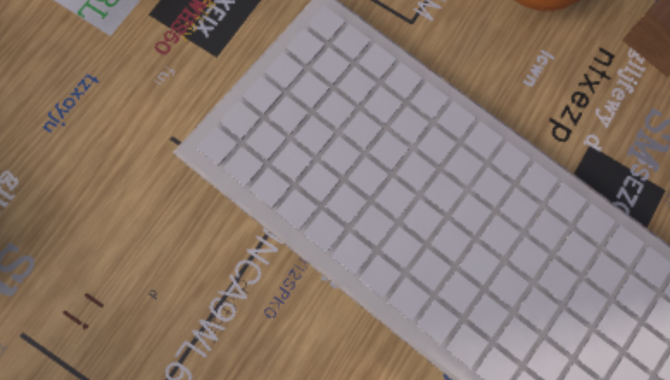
Q1. What distance separates the surface at <613, 147> from the camera, in mm? Just the number.
A1. 422

Q2. What distance separates the surface at <520, 375> from the camera, in mm? Just the number.
A2. 382

Q3. What distance separates the surface at <322, 66> from the camera, in mm? Just the number.
A3. 416

Q4. What distance separates the surface at <427, 182> from the camera, in mm? Just the number.
A4. 405

Q5. What distance separates the surface at <451, 377> from the camera, in mm? Just the number.
A5. 387

Q6. What distance separates the surface at <565, 196> from the camera, in mm? Just the number.
A6. 400

Q7. Guess how far the surface at <225, 159> is from the lens. In mm, please. Just the number.
A7. 409

Q8. Judging from the image, how far is the surface at <520, 375> from the surface at <427, 182>, in mm? Just the number.
A8. 111

